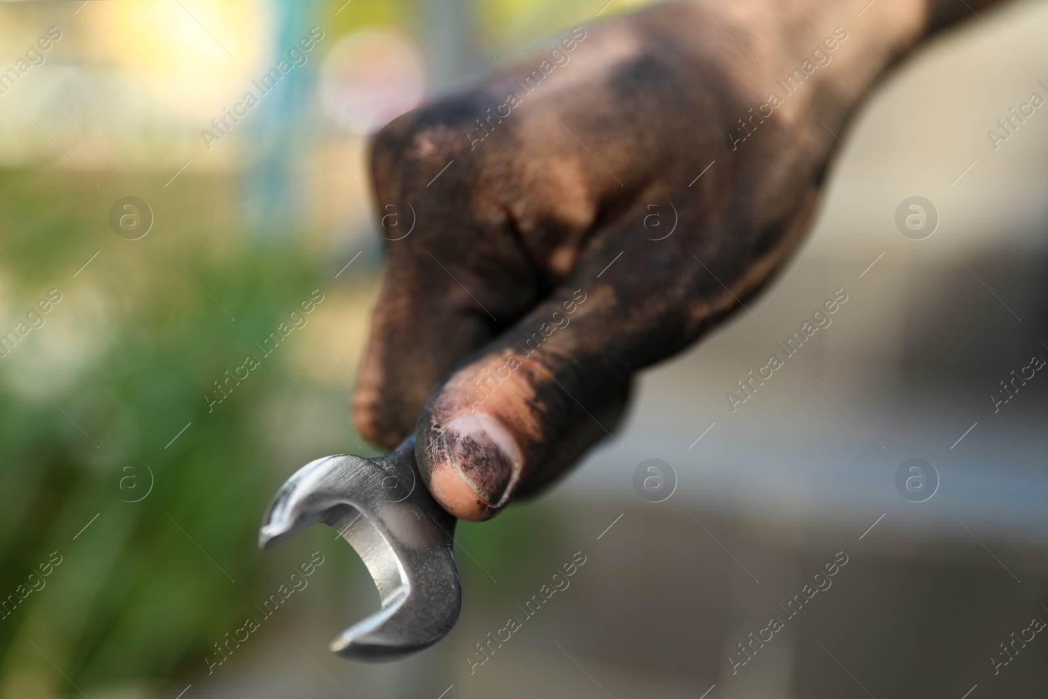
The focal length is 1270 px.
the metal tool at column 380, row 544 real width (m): 0.040
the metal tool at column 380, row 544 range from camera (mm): 241
